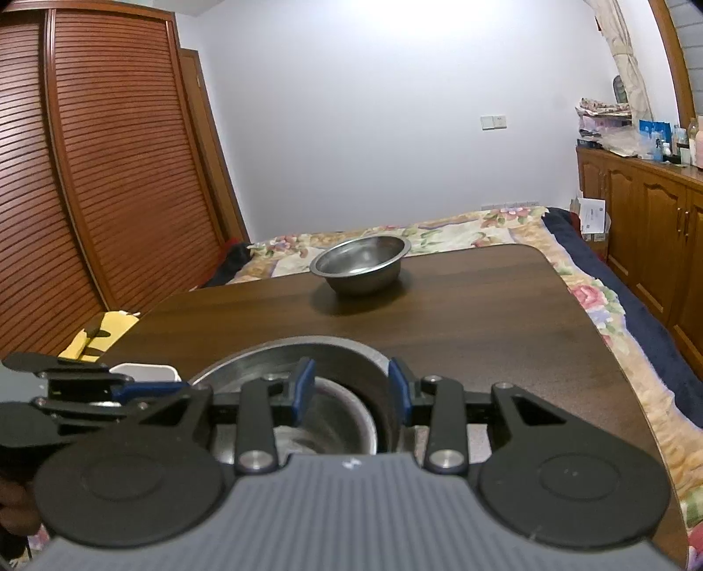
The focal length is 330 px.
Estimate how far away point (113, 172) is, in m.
0.839
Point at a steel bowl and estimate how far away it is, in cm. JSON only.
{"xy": [374, 254], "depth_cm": 44.6}
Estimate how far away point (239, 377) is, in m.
0.189
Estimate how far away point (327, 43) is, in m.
1.713
